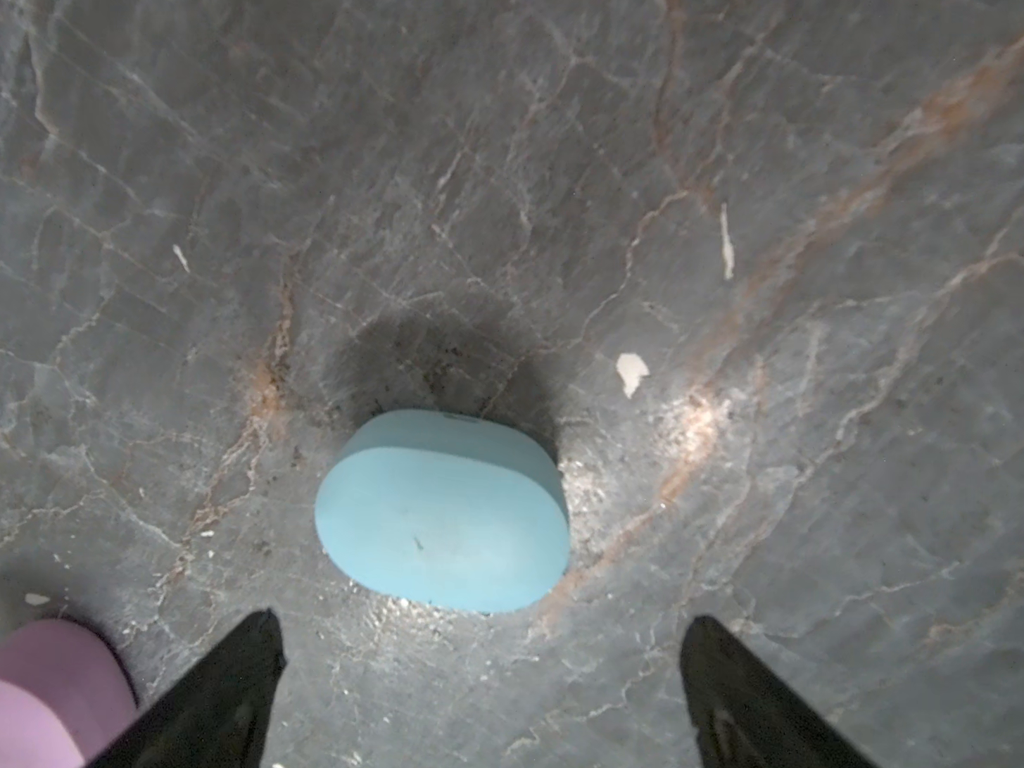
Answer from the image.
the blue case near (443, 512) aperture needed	0.06 m
